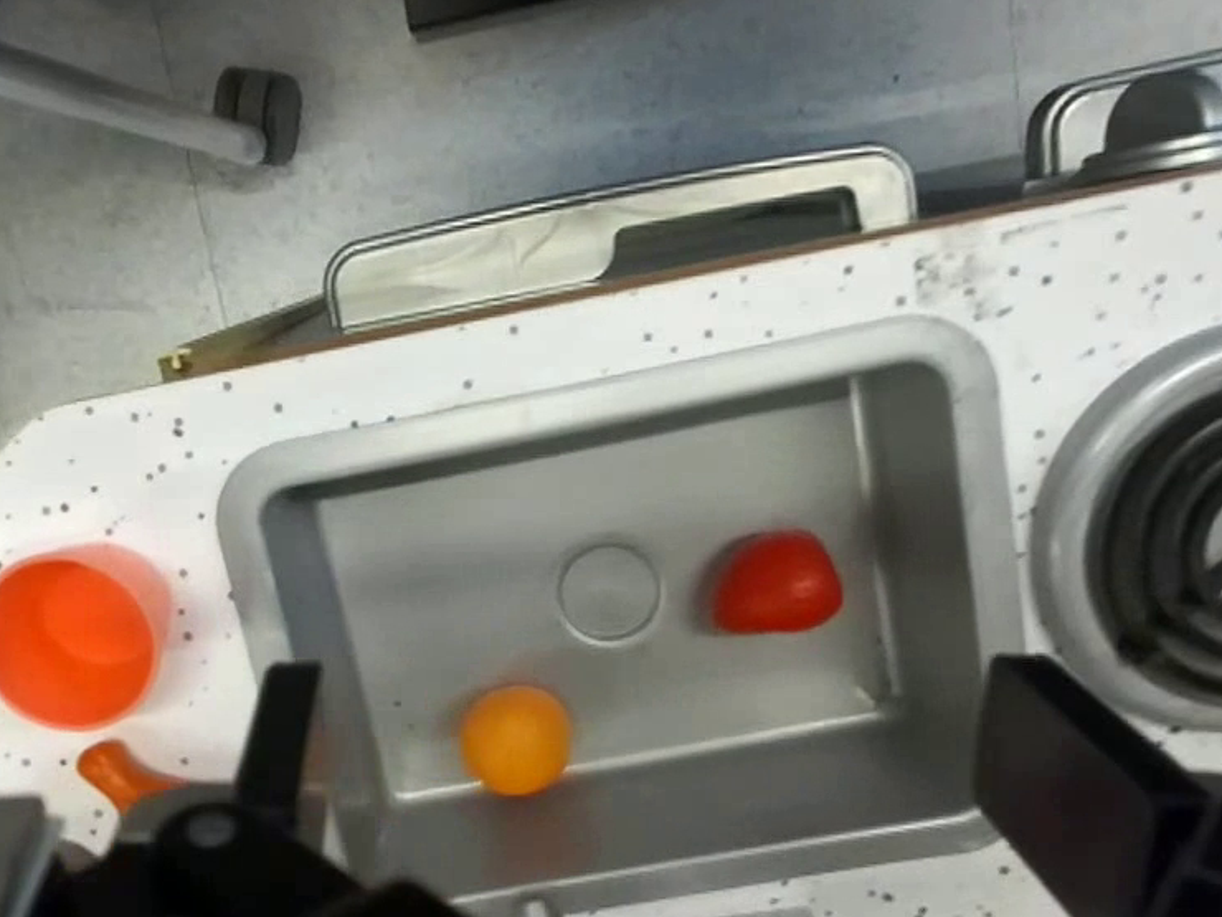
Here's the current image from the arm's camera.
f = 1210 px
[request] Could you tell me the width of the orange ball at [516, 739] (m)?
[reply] I'd put it at 0.041 m.
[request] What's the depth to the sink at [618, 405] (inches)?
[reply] Somewhere near 14.3 in.
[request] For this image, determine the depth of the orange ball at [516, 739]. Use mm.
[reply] Approximately 439 mm.
